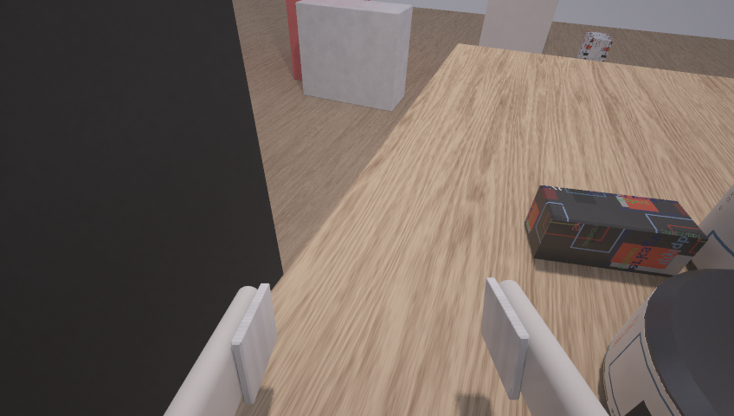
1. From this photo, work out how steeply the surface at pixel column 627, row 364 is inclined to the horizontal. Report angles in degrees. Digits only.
90
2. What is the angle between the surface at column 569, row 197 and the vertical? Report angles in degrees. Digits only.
90
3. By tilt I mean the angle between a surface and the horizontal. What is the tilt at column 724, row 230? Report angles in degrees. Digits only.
90
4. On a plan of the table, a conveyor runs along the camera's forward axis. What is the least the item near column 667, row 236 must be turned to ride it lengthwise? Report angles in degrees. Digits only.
81
